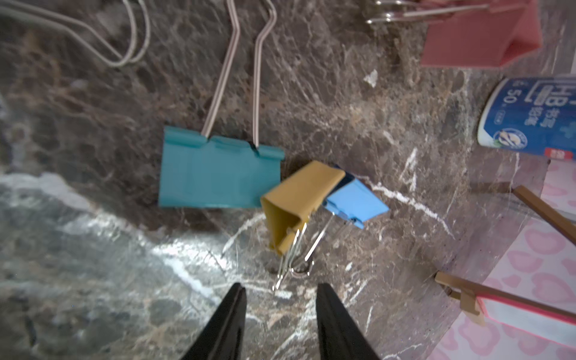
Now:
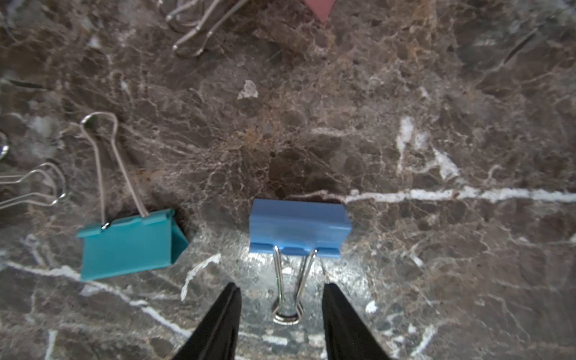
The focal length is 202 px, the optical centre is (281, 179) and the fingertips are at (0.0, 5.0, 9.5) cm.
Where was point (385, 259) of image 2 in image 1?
[369, 233]
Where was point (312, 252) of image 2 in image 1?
[349, 220]
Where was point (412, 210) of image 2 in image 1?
[392, 204]
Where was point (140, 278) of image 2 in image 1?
[185, 219]
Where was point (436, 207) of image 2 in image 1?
[400, 206]
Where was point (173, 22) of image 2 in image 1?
out of view
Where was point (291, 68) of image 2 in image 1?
[396, 81]
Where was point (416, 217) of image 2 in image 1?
[392, 209]
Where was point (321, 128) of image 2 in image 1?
[387, 133]
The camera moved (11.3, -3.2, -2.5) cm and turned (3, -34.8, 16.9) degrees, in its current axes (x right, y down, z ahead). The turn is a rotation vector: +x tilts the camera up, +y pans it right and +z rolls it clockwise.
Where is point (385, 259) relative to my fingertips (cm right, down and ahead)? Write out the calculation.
Match in image 1: (369, 233)
Lens distortion: small
Corrected for the turn = (369, 233) rotated by (-3, 34.8, -16.9) degrees = (645, 213)
Disparity in x = 645 - 385 = 260 px
Pixels from centre = 645 - 281 = 364 px
Depth = (focal length × move right - pixels from centre × move ahead) / disparity = (202 × 11.3 - 364 × (-2.5)) / 260 = (2282.6 - (-910)) / 260 = 3192.6 / 260 = 12.3 cm
Right of the camera ≈ 6.3 cm
Down from the camera ≈ 4.6 cm
From the fingertips = (right, down, depth) - fingertips = (6.3, 4.6, 12.3) - (0.0, 5.0, 9.5) = (6.3, -0.4, 2.8) cm
Between the fingers? no
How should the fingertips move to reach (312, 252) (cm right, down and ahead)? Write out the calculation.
Match in image 1: (349, 220)
Lens distortion: small
Corrected for the turn = (349, 220) rotated by (-3, 34.8, -16.9) degrees = (575, 199)
Disparity in x = 575 - 312 = 263 px
Pixels from centre = 575 - 281 = 294 px
Depth = (focal length × move right - pixels from centre × move ahead) / disparity = (202 × 11.3 - 294 × (-2.5)) / 263 = (2282.6 - (-735)) / 263 = 3017.6 / 263 = 11.5 cm
Right of the camera ≈ 1.8 cm
Down from the camera ≈ 3.9 cm
From the fingertips = (right, down, depth) - fingertips = (1.8, 3.9, 11.5) - (0.0, 5.0, 9.5) = (1.8, -1.1, 2.0) cm
Between the fingers? no
